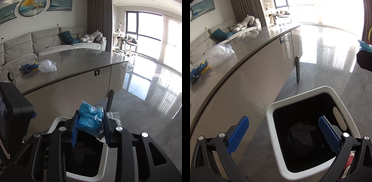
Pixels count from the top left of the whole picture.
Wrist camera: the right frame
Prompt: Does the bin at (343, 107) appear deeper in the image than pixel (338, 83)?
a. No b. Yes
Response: a. No

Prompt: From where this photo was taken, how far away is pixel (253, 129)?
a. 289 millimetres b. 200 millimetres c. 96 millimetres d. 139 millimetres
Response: a. 289 millimetres

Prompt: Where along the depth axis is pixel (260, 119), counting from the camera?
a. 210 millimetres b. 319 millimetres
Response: b. 319 millimetres

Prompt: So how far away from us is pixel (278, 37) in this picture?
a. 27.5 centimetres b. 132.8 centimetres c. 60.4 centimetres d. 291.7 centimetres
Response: a. 27.5 centimetres

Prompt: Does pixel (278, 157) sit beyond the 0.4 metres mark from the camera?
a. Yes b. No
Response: b. No

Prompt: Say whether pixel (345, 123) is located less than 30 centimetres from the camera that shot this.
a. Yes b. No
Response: a. Yes

